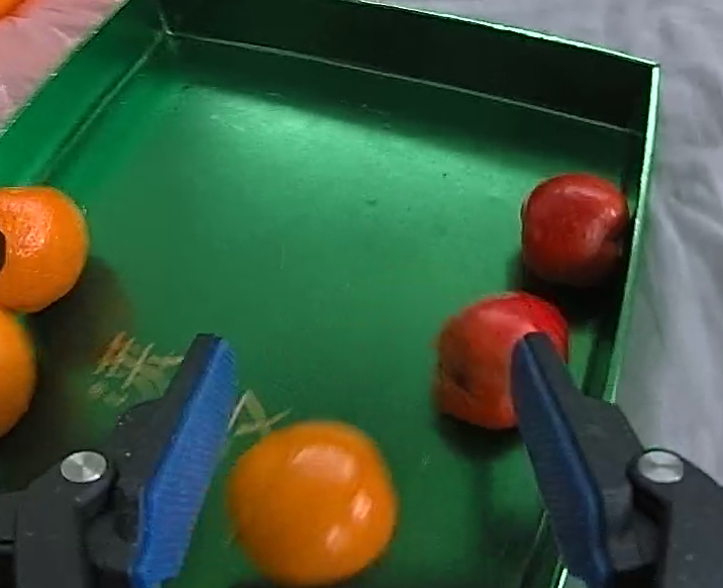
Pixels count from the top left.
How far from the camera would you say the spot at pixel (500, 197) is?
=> 200 mm
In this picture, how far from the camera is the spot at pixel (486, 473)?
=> 156 mm
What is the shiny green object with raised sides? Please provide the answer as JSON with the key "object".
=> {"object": "tray"}
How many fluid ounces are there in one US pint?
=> 16 US fluid ounces
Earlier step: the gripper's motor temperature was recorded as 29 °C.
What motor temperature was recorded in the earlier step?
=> 29 °C
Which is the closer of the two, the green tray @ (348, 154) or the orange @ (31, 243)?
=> the orange
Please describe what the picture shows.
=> The picture shows a gripper with blue-padded jaws over a shiny green tray holding orange and red fruits, with pale fabric beneath the tray.
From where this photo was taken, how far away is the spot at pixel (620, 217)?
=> 160 mm
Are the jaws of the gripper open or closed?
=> The jaws of the gripper are open.
